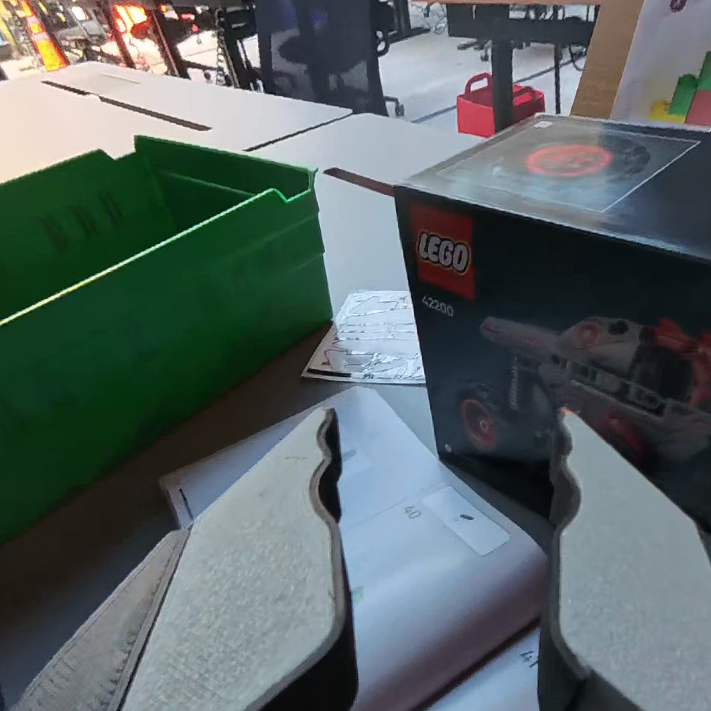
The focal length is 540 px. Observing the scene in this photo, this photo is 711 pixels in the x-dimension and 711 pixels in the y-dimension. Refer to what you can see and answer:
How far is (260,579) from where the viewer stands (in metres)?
0.08

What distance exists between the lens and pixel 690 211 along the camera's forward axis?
0.496 feet

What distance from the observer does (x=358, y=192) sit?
0.63 m

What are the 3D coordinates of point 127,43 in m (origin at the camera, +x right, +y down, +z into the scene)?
(-1.786, -2.469, 5.586)

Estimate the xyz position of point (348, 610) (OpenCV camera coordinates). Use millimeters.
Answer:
(-1, 38, 74)

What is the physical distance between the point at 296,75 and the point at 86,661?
69.43 inches

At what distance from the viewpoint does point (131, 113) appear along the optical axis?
1.12 metres

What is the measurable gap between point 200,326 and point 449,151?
1.489 feet

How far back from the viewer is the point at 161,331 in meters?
0.33

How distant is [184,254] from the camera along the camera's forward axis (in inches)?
12.62

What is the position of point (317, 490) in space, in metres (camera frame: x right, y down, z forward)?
(-0.006, 0.027, 0.102)

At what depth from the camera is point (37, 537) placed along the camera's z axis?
0.30m

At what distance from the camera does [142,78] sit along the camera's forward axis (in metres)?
1.40

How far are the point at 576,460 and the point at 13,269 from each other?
46.3cm

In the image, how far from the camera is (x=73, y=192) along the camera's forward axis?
0.48 meters
